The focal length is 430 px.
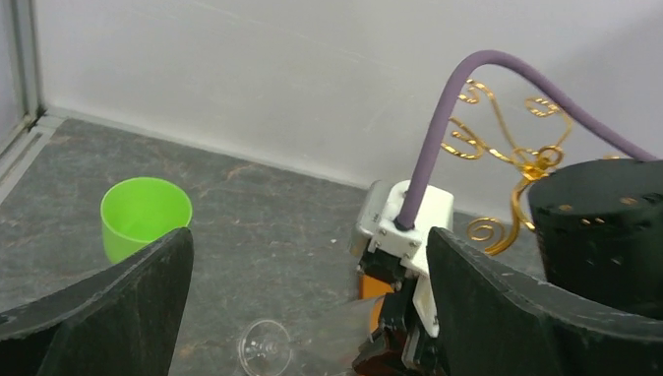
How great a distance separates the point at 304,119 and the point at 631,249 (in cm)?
62.7

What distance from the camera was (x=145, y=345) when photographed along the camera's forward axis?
0.340 ft

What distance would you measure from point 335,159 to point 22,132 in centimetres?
53.1

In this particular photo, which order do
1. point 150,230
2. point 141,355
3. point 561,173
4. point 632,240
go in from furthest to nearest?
point 150,230, point 561,173, point 632,240, point 141,355

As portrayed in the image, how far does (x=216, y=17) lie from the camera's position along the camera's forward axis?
0.63 m

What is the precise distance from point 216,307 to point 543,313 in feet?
1.67

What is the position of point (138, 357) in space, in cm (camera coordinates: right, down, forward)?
(-4.6, 4.0, 9.9)

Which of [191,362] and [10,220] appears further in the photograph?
[10,220]

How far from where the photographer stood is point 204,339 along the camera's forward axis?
0.50 meters

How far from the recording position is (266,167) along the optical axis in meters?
0.77

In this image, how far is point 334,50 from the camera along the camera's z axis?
0.67 metres

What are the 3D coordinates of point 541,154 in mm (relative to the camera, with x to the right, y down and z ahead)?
(198, -32, 405)

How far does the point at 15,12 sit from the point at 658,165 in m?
0.75

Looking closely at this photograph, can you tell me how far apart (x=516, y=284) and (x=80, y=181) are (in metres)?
0.65

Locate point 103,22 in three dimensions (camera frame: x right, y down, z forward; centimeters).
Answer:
(-34.3, -24.9, 62.3)

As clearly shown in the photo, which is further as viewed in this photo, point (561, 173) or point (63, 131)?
point (63, 131)

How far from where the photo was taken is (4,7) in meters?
0.57

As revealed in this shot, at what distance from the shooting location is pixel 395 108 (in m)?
0.75

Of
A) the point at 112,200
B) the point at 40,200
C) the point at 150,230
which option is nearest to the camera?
the point at 112,200

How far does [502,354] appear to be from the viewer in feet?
0.30

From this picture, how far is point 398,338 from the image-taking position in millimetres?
244

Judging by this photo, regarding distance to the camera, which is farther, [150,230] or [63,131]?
[63,131]

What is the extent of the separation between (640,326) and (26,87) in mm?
822
